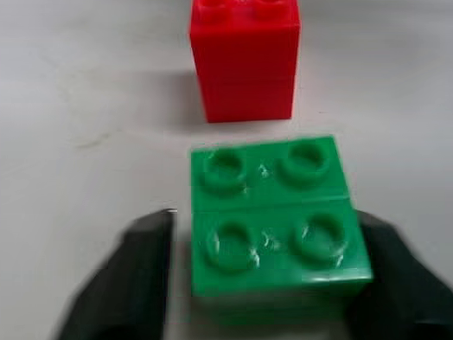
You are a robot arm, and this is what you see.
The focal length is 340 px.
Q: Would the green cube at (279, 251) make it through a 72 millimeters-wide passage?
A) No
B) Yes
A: B) Yes
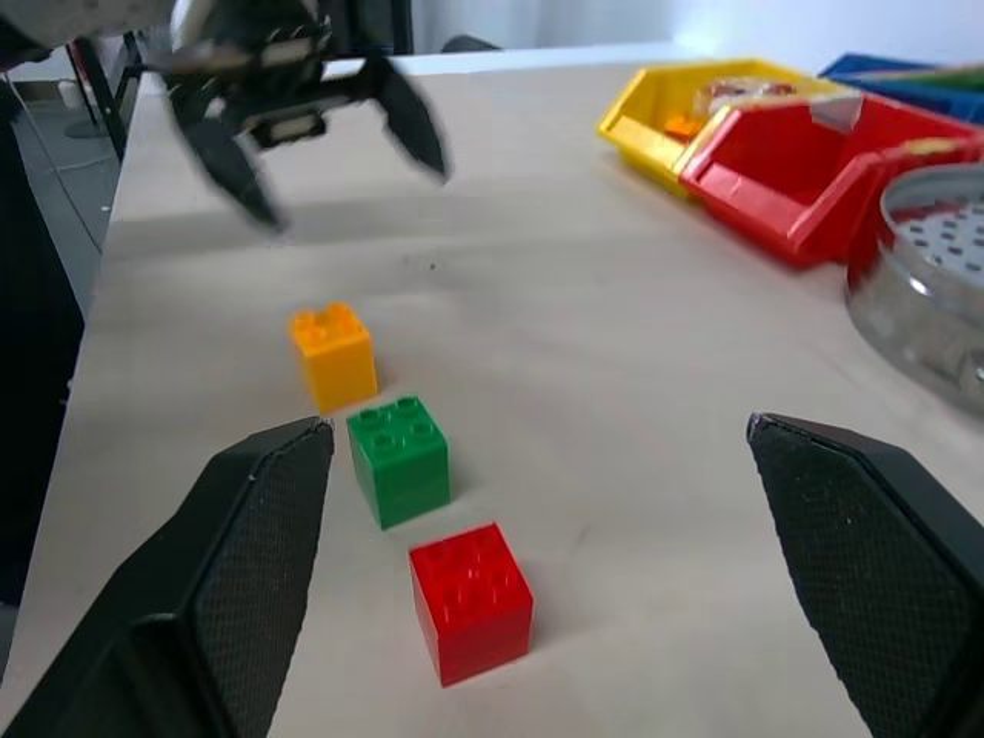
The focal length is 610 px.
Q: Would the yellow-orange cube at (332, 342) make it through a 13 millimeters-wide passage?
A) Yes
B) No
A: B) No
